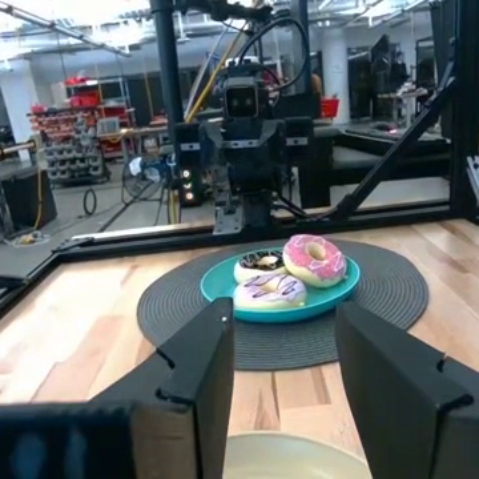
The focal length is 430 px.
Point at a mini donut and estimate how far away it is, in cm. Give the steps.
Location: (317, 265)
Opposite edges: (286, 243), (343, 277)
Span in pixels = √((343 − 286)² + (277 − 243)²) = 66 px
True span ≈ 7.2 cm
Depth = focal length × true span / span in pixels = 430 × 7.2 / 66 = 46.9 cm
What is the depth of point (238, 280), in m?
0.472
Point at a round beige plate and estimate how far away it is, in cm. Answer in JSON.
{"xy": [266, 454], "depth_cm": 26.3}
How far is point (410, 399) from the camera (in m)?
0.069
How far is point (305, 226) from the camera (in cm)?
63.0
